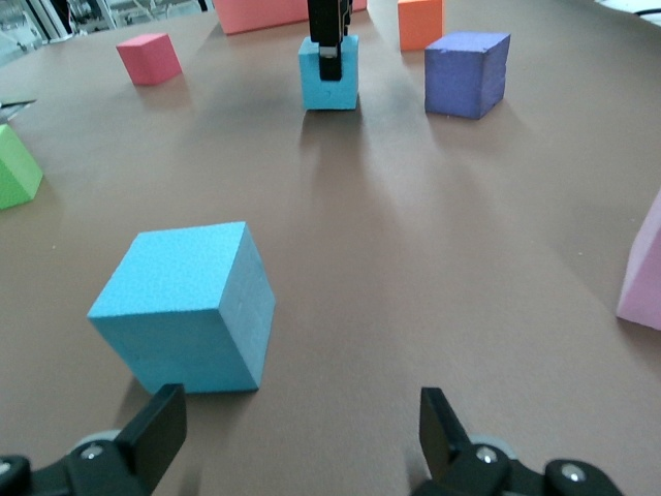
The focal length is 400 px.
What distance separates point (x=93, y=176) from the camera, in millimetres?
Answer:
Depth: 425 millimetres.
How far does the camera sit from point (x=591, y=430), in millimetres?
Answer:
Roughly 165 millimetres.
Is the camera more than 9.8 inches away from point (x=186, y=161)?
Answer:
yes
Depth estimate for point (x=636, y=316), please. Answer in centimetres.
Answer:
I'd estimate 19.6 centimetres.
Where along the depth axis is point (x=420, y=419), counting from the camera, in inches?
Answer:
The depth is 5.8 inches.
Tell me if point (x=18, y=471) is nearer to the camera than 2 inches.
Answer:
no
